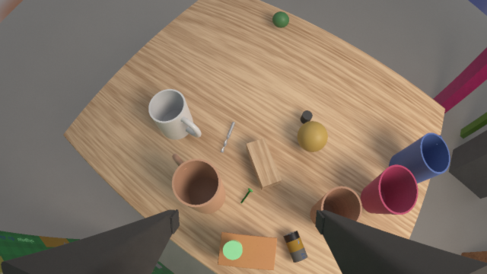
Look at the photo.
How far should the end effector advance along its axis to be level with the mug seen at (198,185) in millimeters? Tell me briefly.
Approximately 277 millimeters.
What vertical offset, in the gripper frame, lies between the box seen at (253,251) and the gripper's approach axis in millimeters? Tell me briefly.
The box seen at (253,251) is 120 millimeters down.
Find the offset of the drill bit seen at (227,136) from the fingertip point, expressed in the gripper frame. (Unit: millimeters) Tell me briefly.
Approximately 37 millimeters left, 37 millimeters up and 317 millimeters forward.
